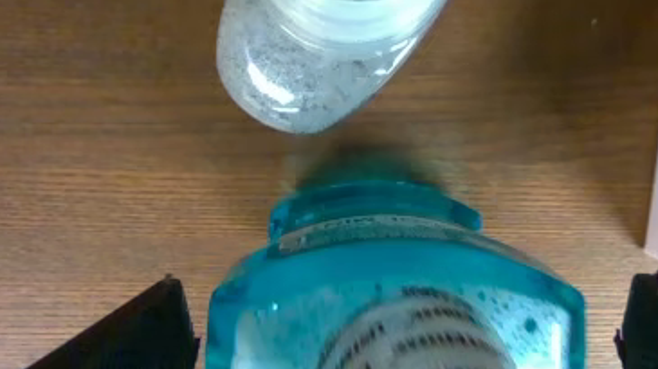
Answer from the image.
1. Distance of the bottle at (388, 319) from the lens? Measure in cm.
8.8 centimetres
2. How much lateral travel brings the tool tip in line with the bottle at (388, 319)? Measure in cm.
Left 0.3 centimetres
